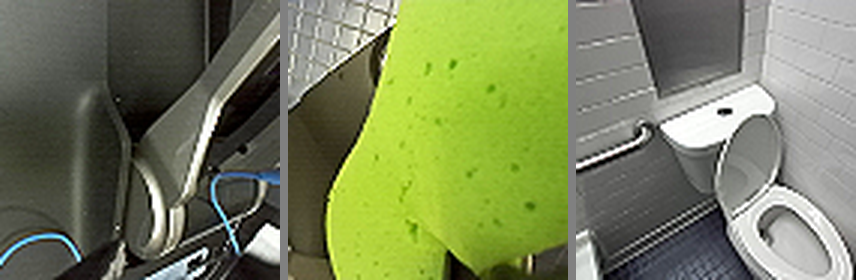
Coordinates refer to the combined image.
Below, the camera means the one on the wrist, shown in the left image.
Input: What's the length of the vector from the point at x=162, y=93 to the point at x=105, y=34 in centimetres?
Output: 12.3 cm
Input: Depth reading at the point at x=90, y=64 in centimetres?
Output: 26.4 cm
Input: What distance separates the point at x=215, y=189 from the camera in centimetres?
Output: 27.1 cm
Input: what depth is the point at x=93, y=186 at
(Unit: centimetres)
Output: 28.2 cm
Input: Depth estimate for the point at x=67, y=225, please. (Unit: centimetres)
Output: 28.7 cm
